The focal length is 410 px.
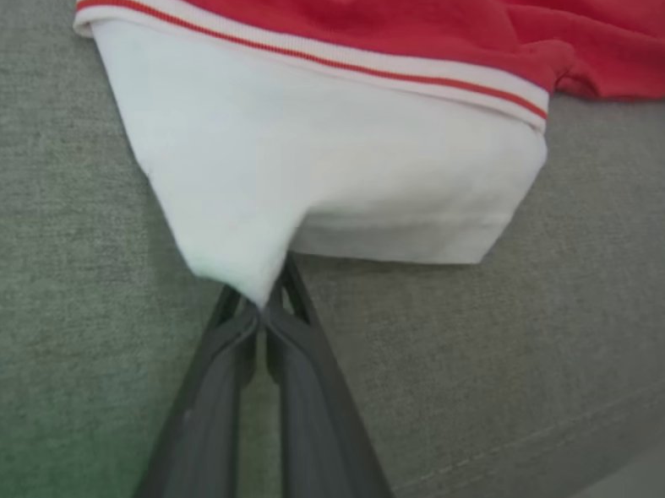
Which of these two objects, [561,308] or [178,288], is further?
[561,308]

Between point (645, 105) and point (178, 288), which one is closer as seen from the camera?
point (178, 288)

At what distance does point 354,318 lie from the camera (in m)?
0.120

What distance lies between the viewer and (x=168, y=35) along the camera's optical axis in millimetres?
116

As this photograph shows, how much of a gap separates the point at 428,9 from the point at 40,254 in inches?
6.03

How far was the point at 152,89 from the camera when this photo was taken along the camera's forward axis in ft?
0.362

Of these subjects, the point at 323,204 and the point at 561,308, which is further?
the point at 561,308

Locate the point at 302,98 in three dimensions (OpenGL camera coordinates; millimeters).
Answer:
(-10, 47, -127)

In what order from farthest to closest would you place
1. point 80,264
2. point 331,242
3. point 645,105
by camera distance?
point 645,105
point 331,242
point 80,264

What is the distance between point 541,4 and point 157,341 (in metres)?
0.273

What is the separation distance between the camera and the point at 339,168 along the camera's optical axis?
4.45 inches

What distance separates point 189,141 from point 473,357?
0.107 meters

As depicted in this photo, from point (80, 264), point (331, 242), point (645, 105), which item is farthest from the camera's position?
point (645, 105)

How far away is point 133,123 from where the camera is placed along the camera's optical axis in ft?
0.344

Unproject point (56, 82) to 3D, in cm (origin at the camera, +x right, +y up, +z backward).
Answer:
(-7.7, 4.8, -10.2)

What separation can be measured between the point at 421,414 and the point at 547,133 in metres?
0.140

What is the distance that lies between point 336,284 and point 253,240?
1.44 inches

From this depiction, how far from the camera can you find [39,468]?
73 mm

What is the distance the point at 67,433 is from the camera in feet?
0.252

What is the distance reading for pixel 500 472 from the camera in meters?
0.129

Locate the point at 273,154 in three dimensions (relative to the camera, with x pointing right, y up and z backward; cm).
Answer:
(-1.6, 2.6, -11.0)

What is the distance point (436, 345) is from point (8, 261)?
0.384 ft

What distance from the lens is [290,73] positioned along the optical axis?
13.1cm
